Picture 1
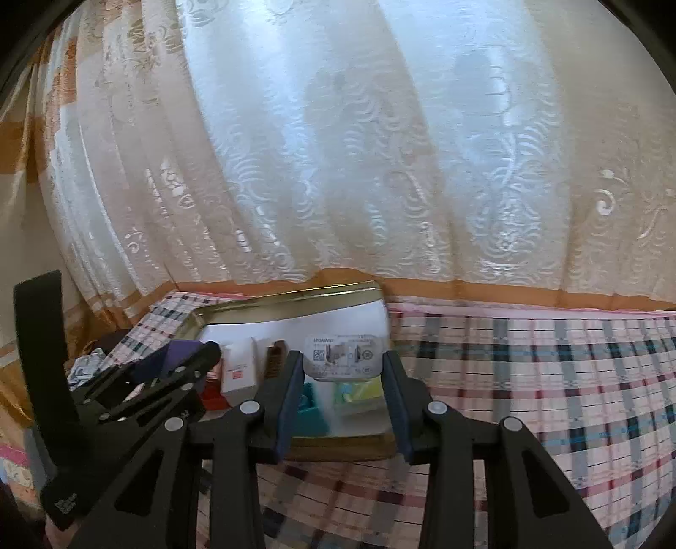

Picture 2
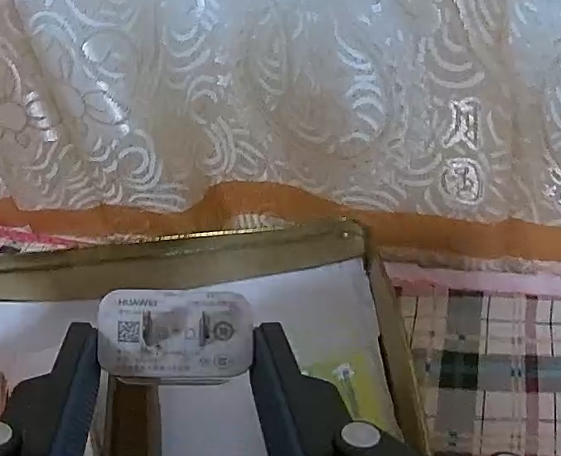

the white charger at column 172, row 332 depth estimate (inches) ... 4.4
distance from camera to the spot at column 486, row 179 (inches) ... 10.8
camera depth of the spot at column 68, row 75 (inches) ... 10.6
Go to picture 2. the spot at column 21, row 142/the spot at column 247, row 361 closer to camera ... spot at column 247, row 361
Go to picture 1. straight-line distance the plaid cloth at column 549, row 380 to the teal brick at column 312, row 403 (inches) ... 9.3
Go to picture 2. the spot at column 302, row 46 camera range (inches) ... 10.4
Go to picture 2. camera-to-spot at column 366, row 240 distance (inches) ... 11.0
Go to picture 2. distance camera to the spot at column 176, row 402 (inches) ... 9.9
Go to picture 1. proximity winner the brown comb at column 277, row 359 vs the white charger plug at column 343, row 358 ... white charger plug
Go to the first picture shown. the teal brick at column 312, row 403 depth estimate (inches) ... 7.7
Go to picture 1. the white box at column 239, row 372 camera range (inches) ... 10.2
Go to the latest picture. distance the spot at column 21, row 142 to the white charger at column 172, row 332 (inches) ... 10.9
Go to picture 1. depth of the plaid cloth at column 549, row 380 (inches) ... 7.5
